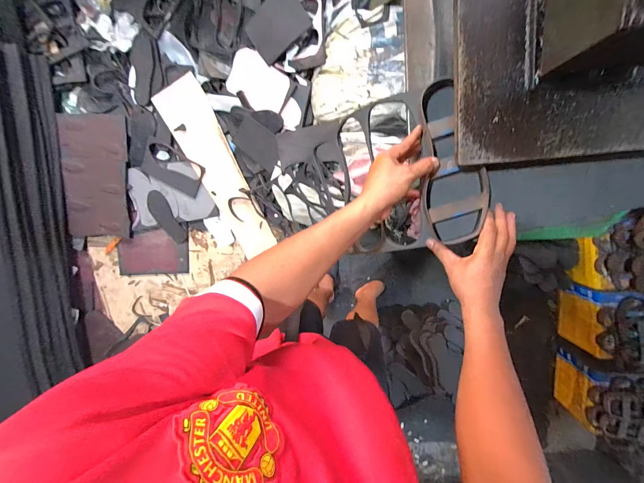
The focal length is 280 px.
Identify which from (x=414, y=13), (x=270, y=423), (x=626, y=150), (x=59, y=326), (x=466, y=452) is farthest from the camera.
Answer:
(x=59, y=326)

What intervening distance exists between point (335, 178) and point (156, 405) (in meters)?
0.926

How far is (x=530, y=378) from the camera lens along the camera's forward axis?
1.310 metres

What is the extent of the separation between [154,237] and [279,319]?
119.3cm

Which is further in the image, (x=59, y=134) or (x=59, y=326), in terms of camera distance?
(x=59, y=326)

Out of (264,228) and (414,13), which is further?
(264,228)

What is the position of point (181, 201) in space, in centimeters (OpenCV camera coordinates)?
(-63.3, -18.0, 126.2)

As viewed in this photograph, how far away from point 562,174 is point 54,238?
5.672 ft

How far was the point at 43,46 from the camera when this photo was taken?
1.059 meters

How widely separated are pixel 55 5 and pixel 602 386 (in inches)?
94.67

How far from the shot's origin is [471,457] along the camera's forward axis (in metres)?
0.342

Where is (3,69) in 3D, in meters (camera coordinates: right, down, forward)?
(-1.148, -0.621, 1.010)

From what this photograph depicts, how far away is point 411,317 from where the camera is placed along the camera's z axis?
125.5 centimetres

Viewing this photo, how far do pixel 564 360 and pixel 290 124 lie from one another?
4.874 ft

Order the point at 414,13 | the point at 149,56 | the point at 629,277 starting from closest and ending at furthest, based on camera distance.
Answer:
the point at 414,13, the point at 629,277, the point at 149,56

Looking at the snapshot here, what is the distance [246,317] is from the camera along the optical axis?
29.5 centimetres

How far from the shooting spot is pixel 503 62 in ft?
1.239

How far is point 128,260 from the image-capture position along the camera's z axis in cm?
133.1

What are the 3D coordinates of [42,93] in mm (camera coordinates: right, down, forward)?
(-1085, -576, 1087)

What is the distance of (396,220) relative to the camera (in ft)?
3.273

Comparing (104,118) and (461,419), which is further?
(104,118)

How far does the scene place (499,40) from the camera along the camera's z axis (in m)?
0.374

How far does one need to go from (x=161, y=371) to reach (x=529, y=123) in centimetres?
51.4
